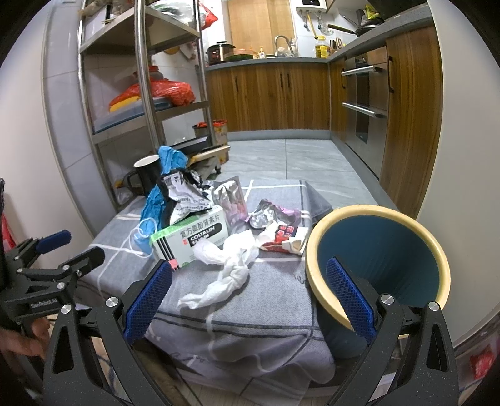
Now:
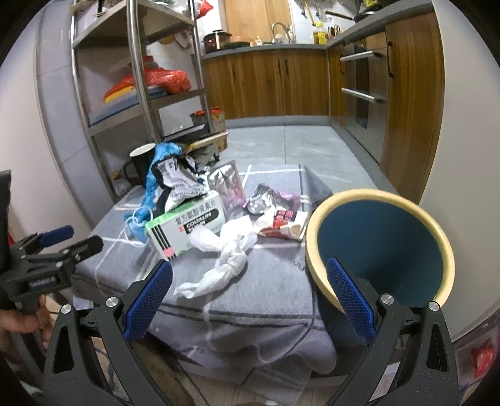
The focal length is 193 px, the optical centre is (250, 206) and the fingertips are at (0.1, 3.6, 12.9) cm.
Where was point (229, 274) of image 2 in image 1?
[232, 286]
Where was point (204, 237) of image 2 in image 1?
[207, 250]
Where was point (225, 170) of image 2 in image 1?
[228, 185]
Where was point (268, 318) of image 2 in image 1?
[269, 328]
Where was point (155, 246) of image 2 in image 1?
[159, 257]
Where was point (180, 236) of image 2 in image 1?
[184, 248]
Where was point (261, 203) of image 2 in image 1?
[262, 218]
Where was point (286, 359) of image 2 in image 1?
[285, 369]
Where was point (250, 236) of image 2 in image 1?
[253, 250]
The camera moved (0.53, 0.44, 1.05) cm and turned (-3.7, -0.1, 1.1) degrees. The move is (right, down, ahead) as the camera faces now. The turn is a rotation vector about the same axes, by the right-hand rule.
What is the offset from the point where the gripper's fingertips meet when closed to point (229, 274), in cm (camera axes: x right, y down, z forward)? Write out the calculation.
Match in image 1: (232, 286)
Lens distortion: small
Without the rotation = (232, 286) rotated by (3.7, 0.1, -1.1) degrees = (234, 272)
Disparity in x = 234 − 229 = 5 px, too small to triangulate
Depth ≈ 24.0 cm
Right of the camera ≈ -2.8 cm
Down from the camera ≈ 8.9 cm
Offset = (right, down, depth) − fingertips = (-2.8, 8.9, 24.0) − (0.1, 3.6, 12.9) = (-2.9, 5.3, 11.1) cm
Between the fingers? no
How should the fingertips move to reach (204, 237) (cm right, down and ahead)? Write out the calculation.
Match in image 1: (207, 250)
Lens distortion: small
Without the rotation = (207, 250) rotated by (3.7, 0.1, -1.1) degrees = (209, 238)
Disparity in x = 209 − 204 = 5 px, too small to triangulate
Depth ≈ 28.3 cm
Right of the camera ≈ -7.0 cm
Down from the camera ≈ 4.8 cm
Offset = (right, down, depth) − fingertips = (-7.0, 4.8, 28.3) − (0.1, 3.6, 12.9) = (-7.1, 1.2, 15.4) cm
Between the fingers? no
